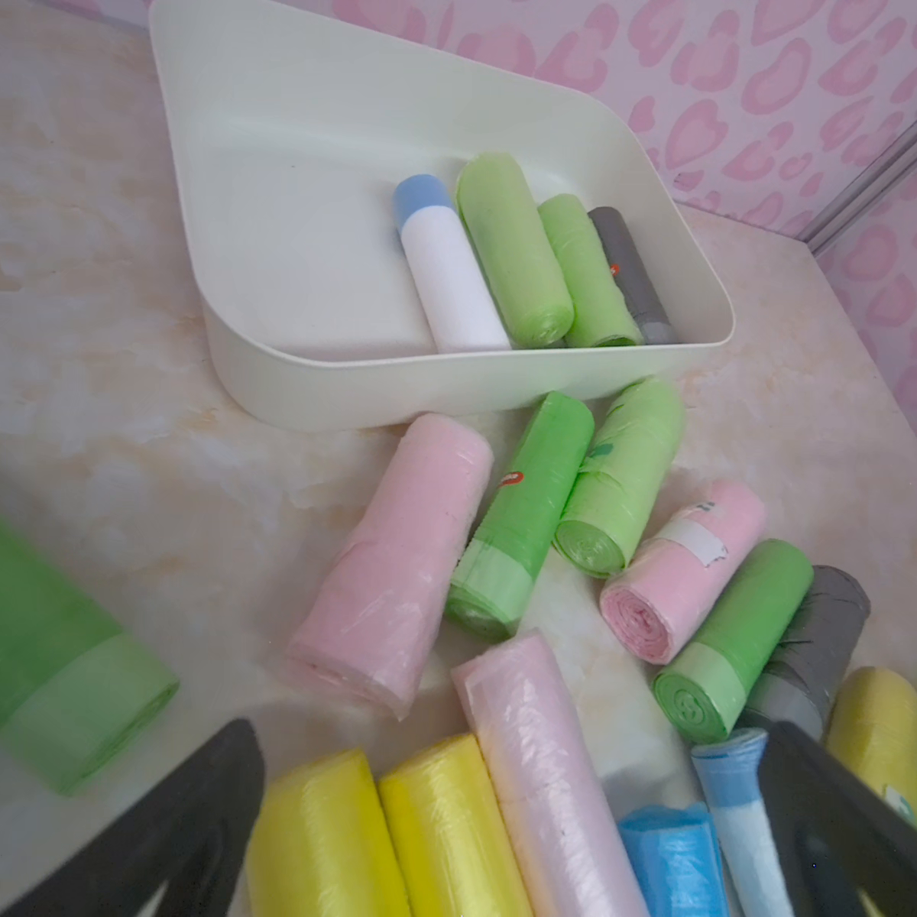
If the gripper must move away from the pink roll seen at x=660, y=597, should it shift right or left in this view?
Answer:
left
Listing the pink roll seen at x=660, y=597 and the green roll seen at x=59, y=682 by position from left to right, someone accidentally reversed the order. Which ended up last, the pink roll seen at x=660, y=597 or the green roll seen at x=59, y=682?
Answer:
the green roll
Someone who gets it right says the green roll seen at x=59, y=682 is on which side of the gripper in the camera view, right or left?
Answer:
left
